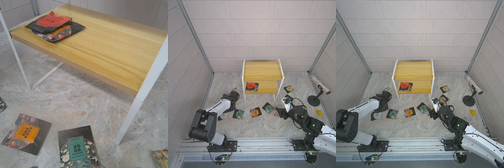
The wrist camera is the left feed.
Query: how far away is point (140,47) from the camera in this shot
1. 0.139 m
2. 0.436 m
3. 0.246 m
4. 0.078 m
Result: 3
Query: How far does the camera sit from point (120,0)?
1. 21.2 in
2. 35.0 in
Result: 1
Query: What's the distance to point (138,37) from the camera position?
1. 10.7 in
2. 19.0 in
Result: 1
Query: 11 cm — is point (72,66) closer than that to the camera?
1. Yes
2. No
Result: 2
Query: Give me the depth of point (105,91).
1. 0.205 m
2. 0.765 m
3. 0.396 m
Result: 3
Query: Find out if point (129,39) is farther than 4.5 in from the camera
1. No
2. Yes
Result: 2
